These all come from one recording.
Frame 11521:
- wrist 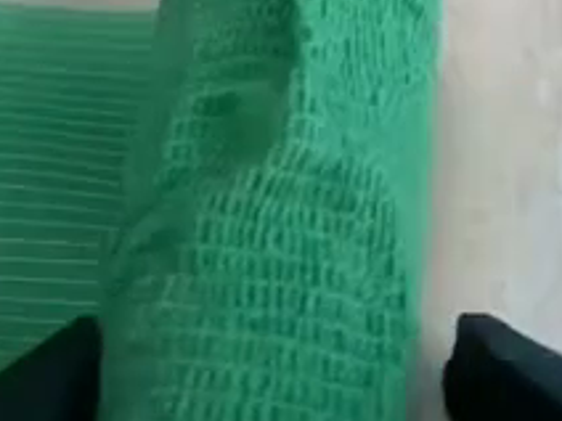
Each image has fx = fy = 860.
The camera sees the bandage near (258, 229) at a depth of 9.2 cm.
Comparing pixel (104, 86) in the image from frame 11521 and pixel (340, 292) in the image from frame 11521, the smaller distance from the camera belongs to pixel (340, 292) in the image from frame 11521.
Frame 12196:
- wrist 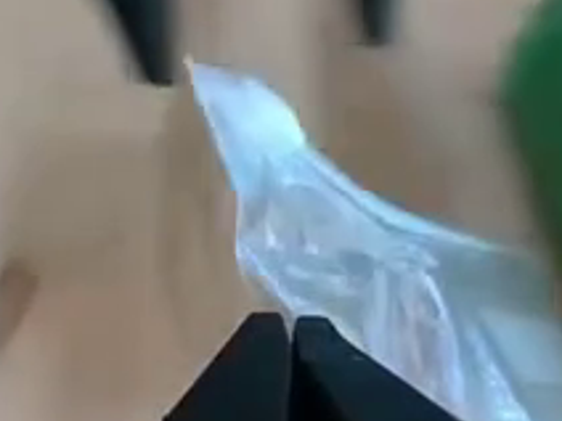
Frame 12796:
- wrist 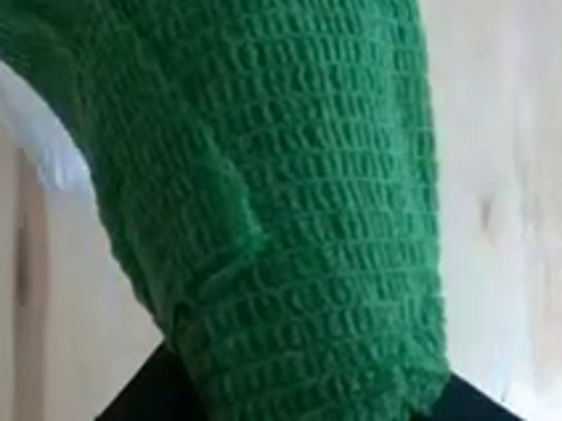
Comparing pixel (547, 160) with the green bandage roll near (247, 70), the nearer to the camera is the green bandage roll near (247, 70).
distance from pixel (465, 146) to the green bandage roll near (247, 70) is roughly 28.8 cm
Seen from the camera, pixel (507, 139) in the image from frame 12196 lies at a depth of 27.3 cm.
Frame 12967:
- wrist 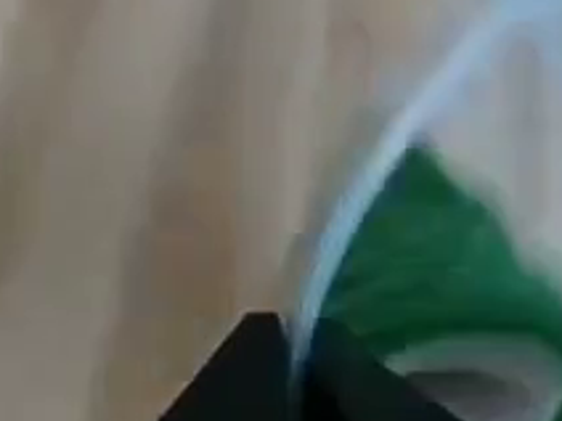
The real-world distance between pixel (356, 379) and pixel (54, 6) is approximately 18.1 cm.
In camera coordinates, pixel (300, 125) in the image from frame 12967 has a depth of 26.0 cm.
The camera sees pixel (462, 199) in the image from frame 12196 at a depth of 25.8 cm.
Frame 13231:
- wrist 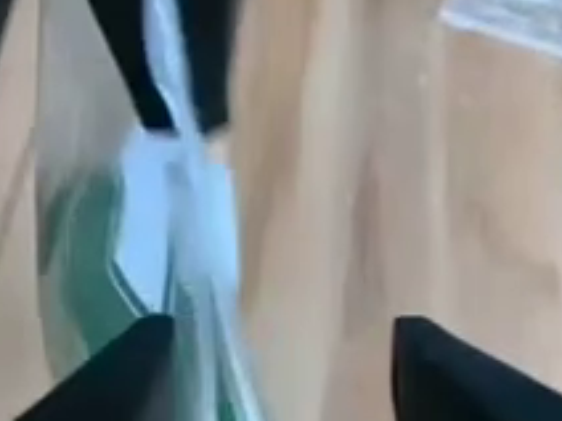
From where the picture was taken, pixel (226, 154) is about 33.9 cm away.
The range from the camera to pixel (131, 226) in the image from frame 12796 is 8.4 cm.
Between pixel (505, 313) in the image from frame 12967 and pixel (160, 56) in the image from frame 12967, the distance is 14.4 cm.
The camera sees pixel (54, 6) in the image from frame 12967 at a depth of 23.5 cm.
